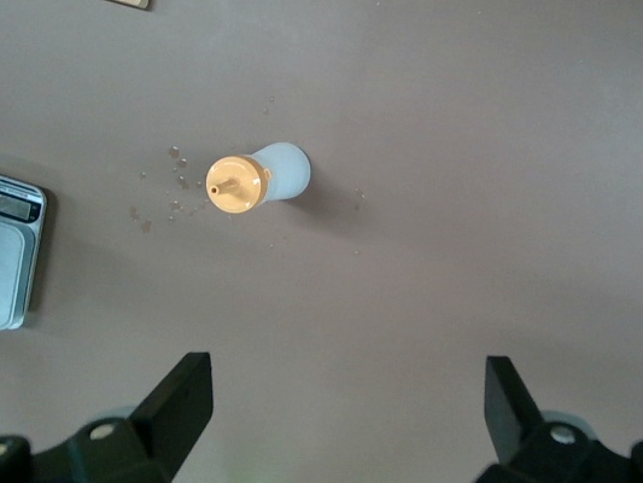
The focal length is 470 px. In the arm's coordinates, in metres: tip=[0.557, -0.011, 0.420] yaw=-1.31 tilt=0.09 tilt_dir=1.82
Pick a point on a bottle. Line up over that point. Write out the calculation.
Bottle: pixel (241, 181)
Spot straight below the gripper: (403, 204)
Gap right in the picture ≈ -0.142 m
Gap up in the picture ≈ 0.043 m
Picture right, in the arm's axes = (cos(yaw), sin(yaw)) = (cos(-1.31), sin(-1.31)) = (0.258, -0.966)
Picture up, in the arm's axes = (-sin(yaw), cos(yaw)) = (0.966, 0.258)
Move = gap right × picture right + gap up × picture up = -0.142 × (0.258, -0.966) + 0.043 × (0.966, 0.258) = (0.005, 0.148) m
New position = tip + move = (0.557, -0.011) + (0.005, 0.148) = (0.562, 0.137) m
Length of the move = √(0.005² + 0.148²) = 0.148 m
Lined up before the move (within 0.02 m)? 0.148 ≥ 0.02, so no
